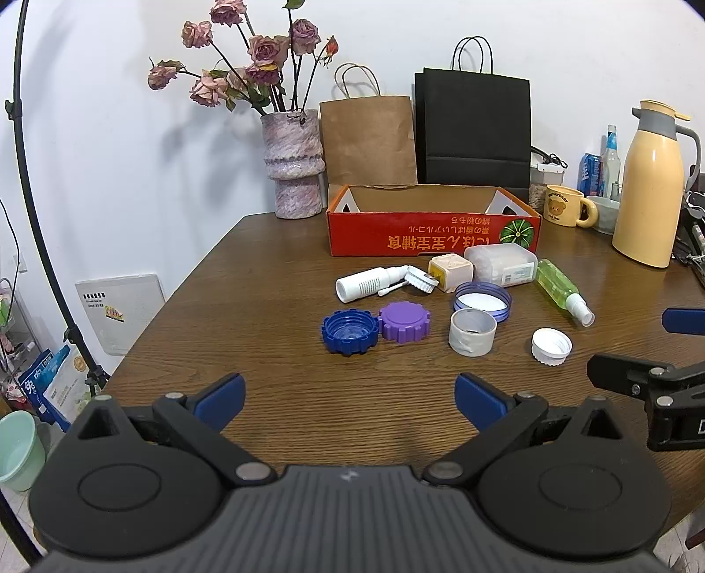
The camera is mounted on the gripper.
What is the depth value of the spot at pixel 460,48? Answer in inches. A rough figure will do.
24 inches
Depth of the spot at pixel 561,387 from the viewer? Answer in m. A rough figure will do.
0.24 metres
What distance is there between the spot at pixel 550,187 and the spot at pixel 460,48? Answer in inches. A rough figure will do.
16 inches
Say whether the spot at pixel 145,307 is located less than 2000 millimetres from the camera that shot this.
yes
